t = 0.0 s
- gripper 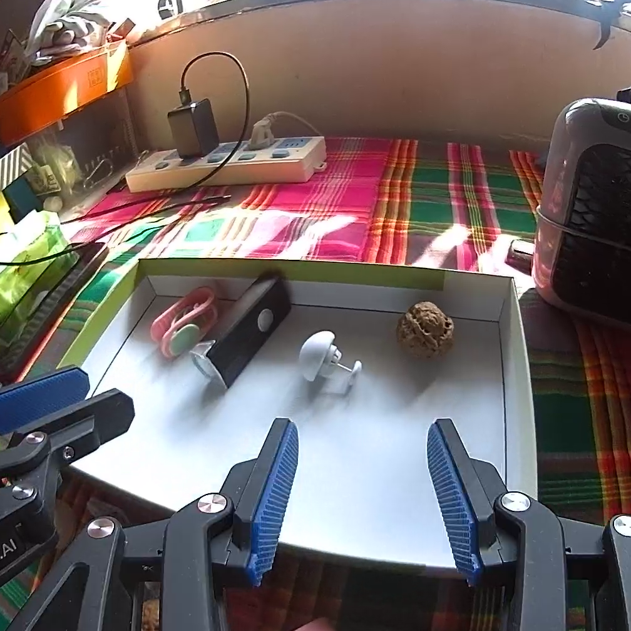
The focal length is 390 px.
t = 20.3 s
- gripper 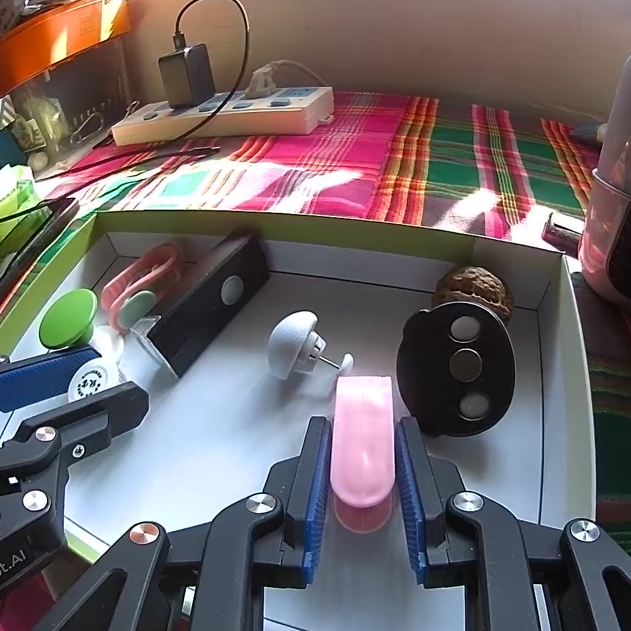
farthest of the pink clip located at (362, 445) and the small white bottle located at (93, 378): The small white bottle
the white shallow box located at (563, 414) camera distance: 115 mm
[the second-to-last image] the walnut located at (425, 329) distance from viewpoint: 188 mm
